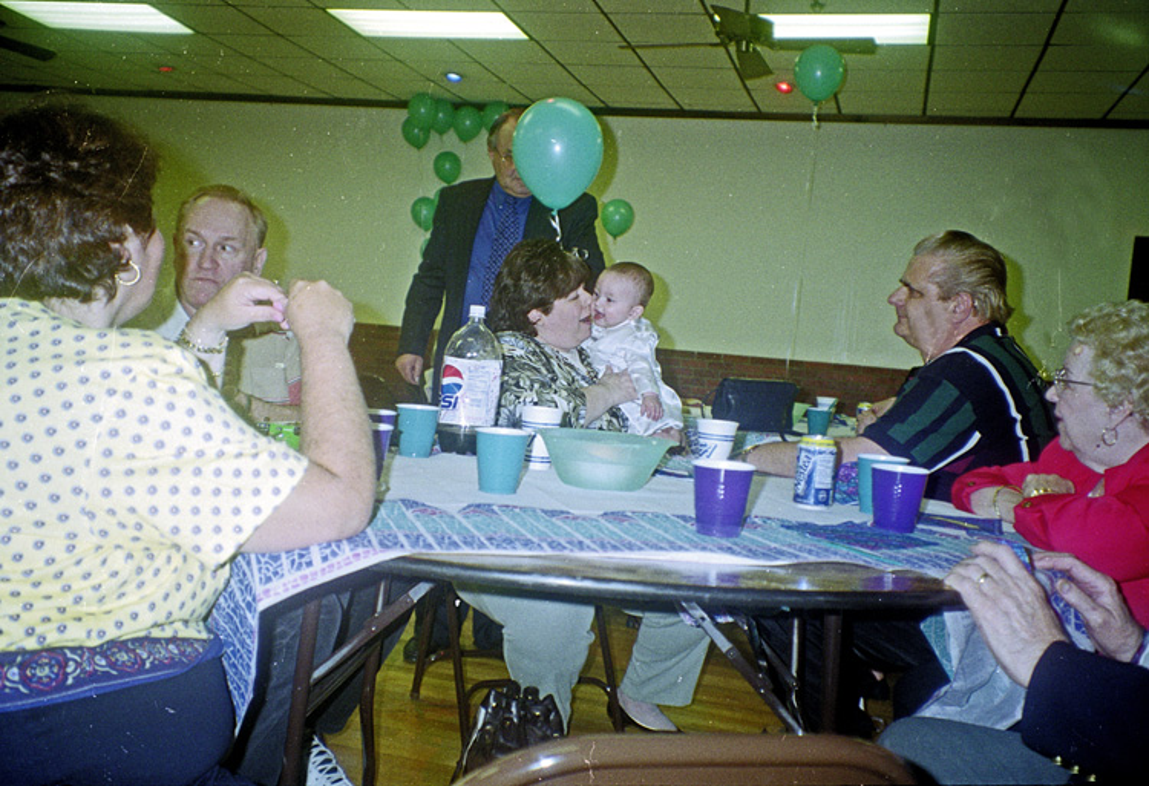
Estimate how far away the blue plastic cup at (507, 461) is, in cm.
127.3
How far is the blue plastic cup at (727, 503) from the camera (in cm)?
115.5
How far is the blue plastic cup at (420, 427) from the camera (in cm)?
160.0
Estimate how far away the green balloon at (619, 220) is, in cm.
700.4
